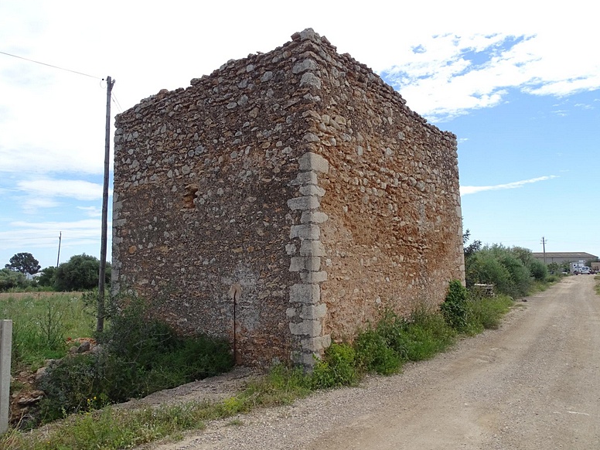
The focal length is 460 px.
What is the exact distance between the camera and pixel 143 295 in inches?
343

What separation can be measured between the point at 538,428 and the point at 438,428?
1.01 metres

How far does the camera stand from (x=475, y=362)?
25.3ft

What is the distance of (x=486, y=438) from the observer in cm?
440

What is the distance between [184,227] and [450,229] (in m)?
6.44

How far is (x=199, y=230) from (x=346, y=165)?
275 cm

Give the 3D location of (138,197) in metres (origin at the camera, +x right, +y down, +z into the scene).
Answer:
(-3.20, -0.54, 9.08)

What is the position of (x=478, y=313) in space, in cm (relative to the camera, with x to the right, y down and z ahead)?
(431, 214, 1106)

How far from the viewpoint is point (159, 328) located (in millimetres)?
7982

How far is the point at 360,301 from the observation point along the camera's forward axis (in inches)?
296

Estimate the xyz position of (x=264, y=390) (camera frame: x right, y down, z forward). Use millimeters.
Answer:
(-444, 2039, 5668)

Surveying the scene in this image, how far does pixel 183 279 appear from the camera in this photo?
8085 millimetres

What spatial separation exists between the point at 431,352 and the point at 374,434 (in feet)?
12.9

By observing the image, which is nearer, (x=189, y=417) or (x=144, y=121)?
(x=189, y=417)

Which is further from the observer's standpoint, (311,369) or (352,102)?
(352,102)

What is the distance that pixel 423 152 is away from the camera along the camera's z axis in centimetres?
1005

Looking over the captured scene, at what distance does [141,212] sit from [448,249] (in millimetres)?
6990

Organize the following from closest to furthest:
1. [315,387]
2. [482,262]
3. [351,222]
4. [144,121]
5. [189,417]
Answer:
[189,417] < [315,387] < [351,222] < [144,121] < [482,262]

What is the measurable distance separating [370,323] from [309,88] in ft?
12.9

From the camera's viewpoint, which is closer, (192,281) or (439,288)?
(192,281)

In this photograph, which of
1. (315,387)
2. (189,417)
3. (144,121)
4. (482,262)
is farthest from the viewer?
(482,262)

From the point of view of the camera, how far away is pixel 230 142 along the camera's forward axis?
7.62m

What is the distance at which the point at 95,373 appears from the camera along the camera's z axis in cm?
668
